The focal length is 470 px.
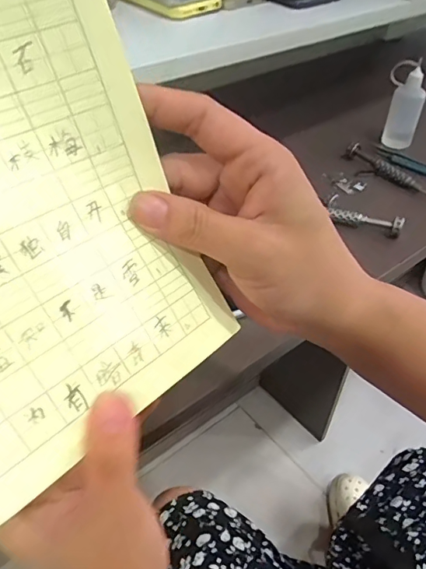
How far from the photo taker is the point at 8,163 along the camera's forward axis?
0.556ft

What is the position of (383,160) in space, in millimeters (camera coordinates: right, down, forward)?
(187, -135, 517)

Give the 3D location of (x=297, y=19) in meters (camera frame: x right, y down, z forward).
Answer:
(0.087, -0.269, 0.496)

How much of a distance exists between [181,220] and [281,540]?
1.029m

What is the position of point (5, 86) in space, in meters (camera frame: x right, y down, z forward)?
(-0.070, -0.066, 0.168)

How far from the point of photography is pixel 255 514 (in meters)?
1.054

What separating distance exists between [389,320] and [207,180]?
10.7 centimetres

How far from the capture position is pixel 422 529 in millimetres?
541

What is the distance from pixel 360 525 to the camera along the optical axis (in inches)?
22.80

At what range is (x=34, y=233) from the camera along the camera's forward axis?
0.567 ft

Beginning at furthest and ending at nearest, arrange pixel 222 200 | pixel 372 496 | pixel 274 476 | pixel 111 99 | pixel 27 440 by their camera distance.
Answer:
pixel 274 476 → pixel 372 496 → pixel 222 200 → pixel 111 99 → pixel 27 440

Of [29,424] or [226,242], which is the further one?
[226,242]

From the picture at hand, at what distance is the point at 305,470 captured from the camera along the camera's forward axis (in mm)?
1146

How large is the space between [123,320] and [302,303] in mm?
75

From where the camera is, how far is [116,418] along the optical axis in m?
0.170

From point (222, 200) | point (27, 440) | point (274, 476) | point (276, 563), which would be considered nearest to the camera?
point (27, 440)

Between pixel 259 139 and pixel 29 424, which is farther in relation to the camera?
pixel 259 139

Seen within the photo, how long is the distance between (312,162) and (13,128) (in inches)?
17.48

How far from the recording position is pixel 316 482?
112.5 cm

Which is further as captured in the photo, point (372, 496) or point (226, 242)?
point (372, 496)

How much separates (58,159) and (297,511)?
109.3 centimetres

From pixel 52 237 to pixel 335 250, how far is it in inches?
4.56

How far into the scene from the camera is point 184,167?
0.681ft
